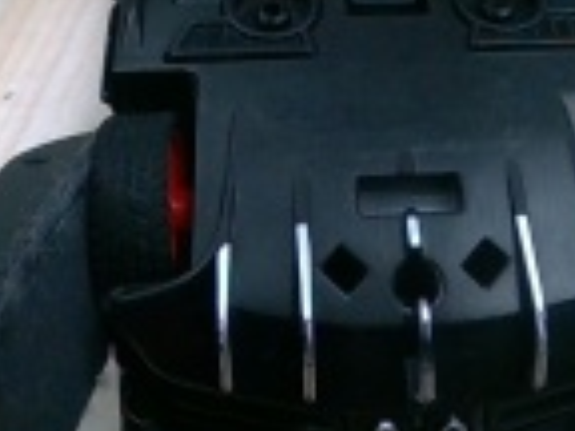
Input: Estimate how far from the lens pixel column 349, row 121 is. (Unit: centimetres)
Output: It's 8.4 centimetres away.
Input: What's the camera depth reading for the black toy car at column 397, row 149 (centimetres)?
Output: 8.2 centimetres, roughly.
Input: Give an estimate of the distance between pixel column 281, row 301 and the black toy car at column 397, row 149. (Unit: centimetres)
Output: About 1.8 centimetres.
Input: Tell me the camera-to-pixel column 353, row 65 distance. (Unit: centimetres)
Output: It's roughly 8.7 centimetres from the lens.
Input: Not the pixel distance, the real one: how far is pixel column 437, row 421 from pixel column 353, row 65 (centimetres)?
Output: That's roughly 3.5 centimetres.
